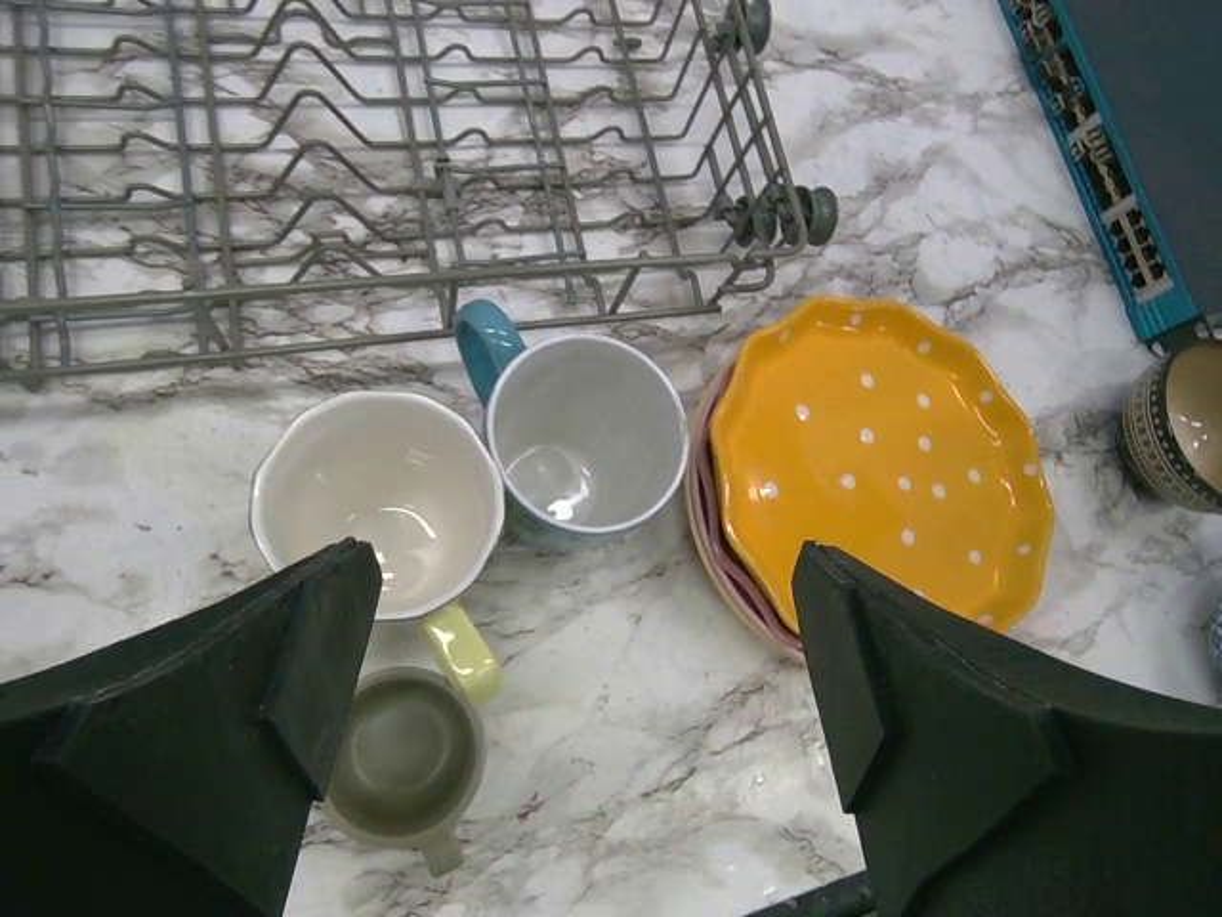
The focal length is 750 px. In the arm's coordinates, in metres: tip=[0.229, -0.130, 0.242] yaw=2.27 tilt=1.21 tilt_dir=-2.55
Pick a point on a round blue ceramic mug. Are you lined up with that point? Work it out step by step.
Round blue ceramic mug: pixel (583, 419)
Spot straight below the gripper: (480, 652)
Gap right in the picture ≈ 0.039 m
Gap up in the picture ≈ 0.106 m
Picture right, in the arm's axes = (cos(yaw), sin(yaw)) = (cos(2.27), sin(2.27)) = (-0.644, 0.765)
Picture up, in the arm's axes = (-sin(yaw), cos(yaw)) = (-0.765, -0.644)
Move = gap right · picture right + gap up · picture up = 0.039 · (-0.644, 0.765) + 0.106 · (-0.765, -0.644) = (-0.106, -0.038) m
Goal = tip + move = (0.229, -0.130) + (-0.106, -0.038) = (0.123, -0.168) m
Length of the move = √((-0.106)² + (-0.038)²) = 0.113 m
Lined up (within 0.02 m)? 0.113 ≥ 0.02, so no
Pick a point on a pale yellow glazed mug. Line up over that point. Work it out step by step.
Pale yellow glazed mug: pixel (384, 469)
Spot straight below the gripper: (480, 652)
Gap right in the picture ≈ -0.049 m
Gap up in the picture ≈ 0.070 m
Picture right, in the arm's axes = (cos(yaw), sin(yaw)) = (cos(2.27), sin(2.27)) = (-0.644, 0.765)
Picture up, in the arm's axes = (-sin(yaw), cos(yaw)) = (-0.765, -0.644)
Move = gap right · picture right + gap up · picture up = -0.049 · (-0.644, 0.765) + 0.070 · (-0.765, -0.644) = (-0.022, -0.083) m
Goal = tip + move = (0.229, -0.130) + (-0.022, -0.083) = (0.207, -0.213) m
Length of the move = √((-0.022)² + (-0.083)²) = 0.086 m
Lined up before moving (within 0.02 m)? 0.086 ≥ 0.02, so no
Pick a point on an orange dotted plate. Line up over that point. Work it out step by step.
Orange dotted plate: pixel (871, 438)
Spot straight below the gripper: (480, 652)
Gap right in the picture ≈ 0.193 m
Gap up in the picture ≈ 0.108 m
Picture right, in the arm's axes = (cos(yaw), sin(yaw)) = (cos(2.27), sin(2.27)) = (-0.644, 0.765)
Picture up, in the arm's axes = (-sin(yaw), cos(yaw)) = (-0.765, -0.644)
Move = gap right · picture right + gap up · picture up = 0.193 · (-0.644, 0.765) + 0.108 · (-0.765, -0.644) = (-0.207, 0.078) m
Goal = tip + move = (0.229, -0.130) + (-0.207, 0.078) = (0.022, -0.052) m
Length of the move = √((-0.207)² + 0.078²) = 0.221 m
Lined up before moving (within 0.02 m)? 0.221 ≥ 0.02, so no
